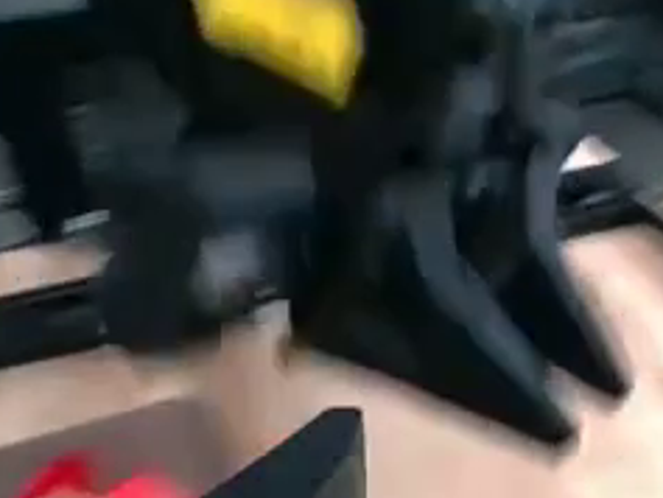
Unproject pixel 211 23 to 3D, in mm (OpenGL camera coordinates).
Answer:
(-32, 61, -256)

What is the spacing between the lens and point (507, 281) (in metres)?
0.273

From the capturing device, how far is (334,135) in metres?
0.248

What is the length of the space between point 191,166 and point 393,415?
39.9 cm

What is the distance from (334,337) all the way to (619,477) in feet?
1.041

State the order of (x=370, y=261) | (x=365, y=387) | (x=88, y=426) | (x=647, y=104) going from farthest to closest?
1. (x=647, y=104)
2. (x=365, y=387)
3. (x=88, y=426)
4. (x=370, y=261)

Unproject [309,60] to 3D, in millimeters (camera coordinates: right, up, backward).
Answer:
(-5, 51, -250)

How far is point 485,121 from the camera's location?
270mm

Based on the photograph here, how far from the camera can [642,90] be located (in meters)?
3.364

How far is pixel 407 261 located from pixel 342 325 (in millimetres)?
27

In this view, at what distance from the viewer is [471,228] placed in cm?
28.1

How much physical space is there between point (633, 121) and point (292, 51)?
310.0 centimetres

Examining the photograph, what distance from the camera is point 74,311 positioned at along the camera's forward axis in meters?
0.690

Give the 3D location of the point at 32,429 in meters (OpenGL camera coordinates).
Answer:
(-0.188, -0.115, -0.603)

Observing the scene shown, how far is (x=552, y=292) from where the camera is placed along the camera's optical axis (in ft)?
0.865

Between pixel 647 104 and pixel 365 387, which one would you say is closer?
pixel 365 387

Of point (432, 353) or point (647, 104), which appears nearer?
point (432, 353)

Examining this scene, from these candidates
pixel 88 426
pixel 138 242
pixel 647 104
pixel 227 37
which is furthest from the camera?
pixel 647 104

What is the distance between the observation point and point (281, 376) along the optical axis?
0.621 meters

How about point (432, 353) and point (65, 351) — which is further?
point (65, 351)

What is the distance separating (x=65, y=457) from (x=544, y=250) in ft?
0.967

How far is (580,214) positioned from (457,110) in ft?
1.676

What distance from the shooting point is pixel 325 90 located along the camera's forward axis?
0.821ft
